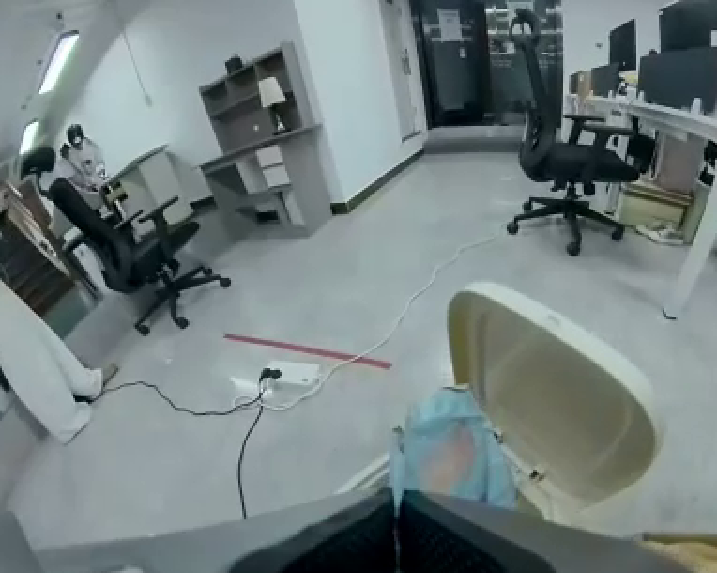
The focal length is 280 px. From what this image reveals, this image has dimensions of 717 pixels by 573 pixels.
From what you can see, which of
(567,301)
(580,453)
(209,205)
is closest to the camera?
(580,453)

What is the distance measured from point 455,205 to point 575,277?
1089 mm

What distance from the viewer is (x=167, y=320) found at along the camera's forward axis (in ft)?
5.52

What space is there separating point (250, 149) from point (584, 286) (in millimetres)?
2086

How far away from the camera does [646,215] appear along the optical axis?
1.25 metres

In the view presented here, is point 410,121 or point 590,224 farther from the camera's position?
point 410,121

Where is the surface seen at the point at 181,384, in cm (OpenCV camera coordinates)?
(-81.7, 40.3, 114.7)

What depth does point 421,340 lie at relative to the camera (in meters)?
0.99

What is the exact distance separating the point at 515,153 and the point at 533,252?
8.733 ft

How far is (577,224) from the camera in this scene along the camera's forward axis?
1.24 meters

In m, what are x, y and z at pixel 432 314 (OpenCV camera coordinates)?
(0.291, 0.106, 1.091)

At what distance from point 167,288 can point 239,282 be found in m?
0.45

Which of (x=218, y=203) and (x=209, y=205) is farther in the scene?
(x=209, y=205)

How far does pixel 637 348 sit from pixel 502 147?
11.296ft

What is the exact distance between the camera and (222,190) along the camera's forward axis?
7.616 ft

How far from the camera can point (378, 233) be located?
185.6 centimetres

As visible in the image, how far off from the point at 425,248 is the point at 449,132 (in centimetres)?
305.8

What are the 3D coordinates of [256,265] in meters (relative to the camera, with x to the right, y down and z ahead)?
(-0.691, -0.152, 1.931)

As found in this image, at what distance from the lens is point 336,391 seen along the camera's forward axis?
89.9 cm

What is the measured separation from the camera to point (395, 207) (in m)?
2.20

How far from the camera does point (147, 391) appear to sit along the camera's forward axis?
3.847 feet

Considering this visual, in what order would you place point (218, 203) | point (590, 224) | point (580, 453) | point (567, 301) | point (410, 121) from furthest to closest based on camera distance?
point (410, 121)
point (218, 203)
point (590, 224)
point (567, 301)
point (580, 453)
